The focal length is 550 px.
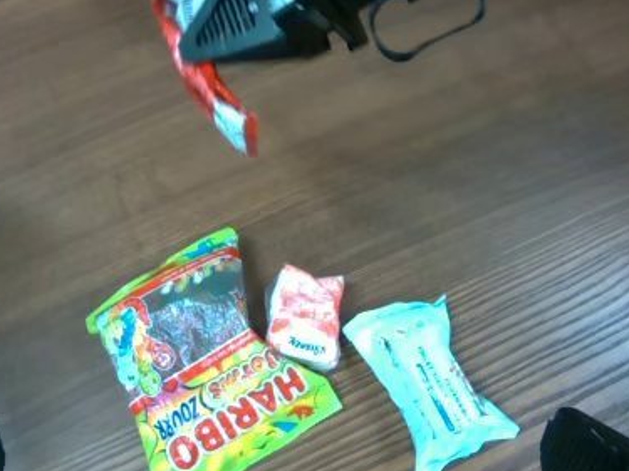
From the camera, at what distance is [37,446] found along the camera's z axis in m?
0.385

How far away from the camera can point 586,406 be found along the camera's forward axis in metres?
0.418

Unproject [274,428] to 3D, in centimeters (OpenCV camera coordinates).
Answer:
(-2.9, 13.7, 38.4)

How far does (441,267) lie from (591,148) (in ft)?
0.637

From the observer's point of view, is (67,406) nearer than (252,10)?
No

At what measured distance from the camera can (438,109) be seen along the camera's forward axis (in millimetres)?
538

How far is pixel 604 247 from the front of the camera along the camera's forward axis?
478 mm

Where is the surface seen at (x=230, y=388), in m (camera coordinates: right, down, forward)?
(-0.059, 0.107, 0.377)

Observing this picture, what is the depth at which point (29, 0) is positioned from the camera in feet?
1.935

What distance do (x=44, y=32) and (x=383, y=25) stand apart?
36.4 cm

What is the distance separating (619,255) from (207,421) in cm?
36.4

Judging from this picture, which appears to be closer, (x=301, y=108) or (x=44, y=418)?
(x=44, y=418)

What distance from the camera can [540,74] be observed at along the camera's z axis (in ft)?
1.845

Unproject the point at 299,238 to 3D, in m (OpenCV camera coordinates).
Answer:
(-0.014, 0.003, 0.470)

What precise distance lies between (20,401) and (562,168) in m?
0.501

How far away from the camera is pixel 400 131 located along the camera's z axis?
0.524 m

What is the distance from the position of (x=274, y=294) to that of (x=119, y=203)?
0.173m

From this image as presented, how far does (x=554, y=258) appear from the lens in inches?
18.56

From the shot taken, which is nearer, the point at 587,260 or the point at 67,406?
the point at 67,406

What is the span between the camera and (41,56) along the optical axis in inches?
21.83

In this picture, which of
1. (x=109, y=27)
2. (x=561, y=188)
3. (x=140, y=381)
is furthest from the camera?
(x=109, y=27)

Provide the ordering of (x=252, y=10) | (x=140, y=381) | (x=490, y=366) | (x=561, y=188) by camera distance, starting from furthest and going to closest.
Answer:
(x=561, y=188) → (x=490, y=366) → (x=140, y=381) → (x=252, y=10)

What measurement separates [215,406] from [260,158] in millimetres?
233
